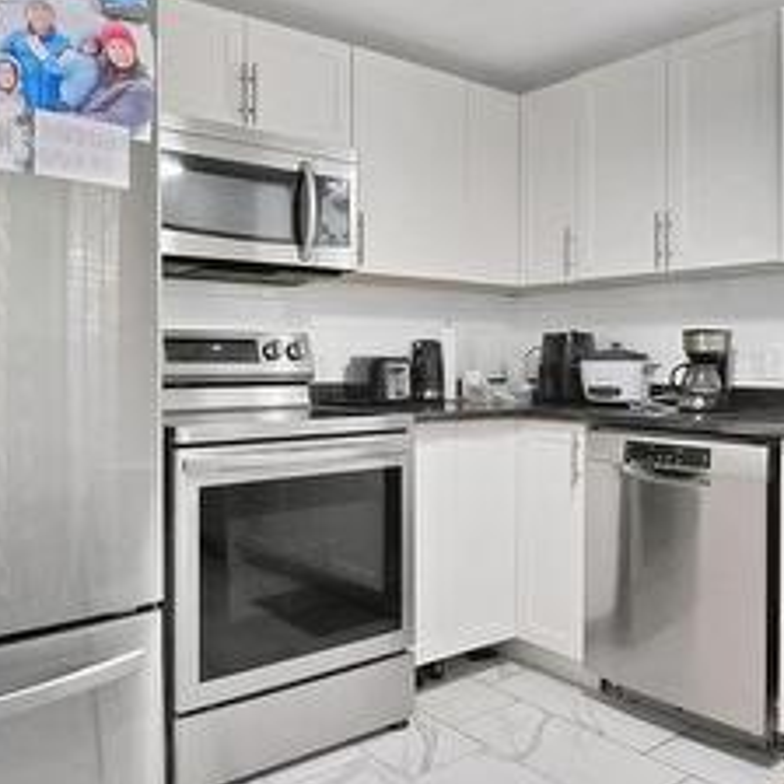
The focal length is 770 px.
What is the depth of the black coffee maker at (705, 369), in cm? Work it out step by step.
Endpoints: (701, 327), (701, 411)
Real span ≈ 29.0 cm
Apparent span = 411 − 327 = 84 px
Depth = focal length × real span ÷ apparent span = 770 × 29.0 ÷ 84 = 265.8 cm
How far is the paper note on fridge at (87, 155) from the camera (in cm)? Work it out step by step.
Endpoints: (32, 142), (130, 157)
Real span ≈ 16.4 cm
Apparent span = √((130 − 32)² + (157 − 142)²) = 99 px
Depth = focal length × real span ÷ apparent span = 770 × 16.4 ÷ 99 = 127.6 cm
